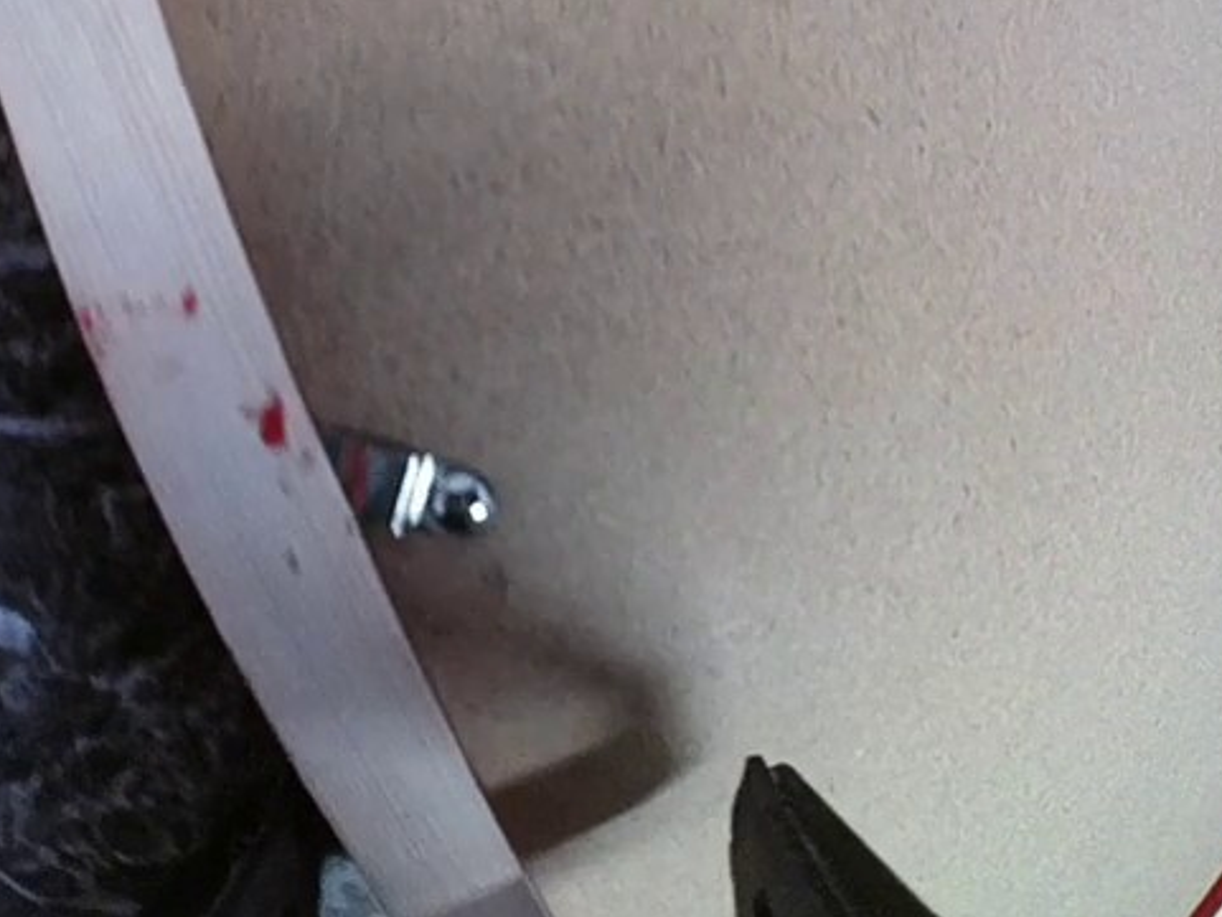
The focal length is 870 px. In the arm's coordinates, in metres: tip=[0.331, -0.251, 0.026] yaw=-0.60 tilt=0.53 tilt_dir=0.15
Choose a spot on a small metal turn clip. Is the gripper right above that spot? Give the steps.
Small metal turn clip: at (402, 488)
Where the gripper would land: (508, 793)
Gap right in the picture ≈ -0.010 m
Gap up in the picture ≈ 0.040 m
Picture right, in the arm's axes = (cos(yaw), sin(yaw)) = (cos(-0.60), sin(-0.60)) = (0.825, -0.565)
Picture up, in the arm's axes = (-sin(yaw), cos(yaw)) = (0.565, 0.825)
Move = gap right * picture right + gap up * picture up = -0.010 * (0.825, -0.565) + 0.040 * (0.565, 0.825) = (0.014, 0.039) m
Goal = tip + move = (0.331, -0.251) + (0.014, 0.039) = (0.345, -0.212) m
Length of the move = sqrt(0.014^2 + 0.039^2) = 0.041 m
Lined up (within 0.02 m)? 0.041 >= 0.02, so no
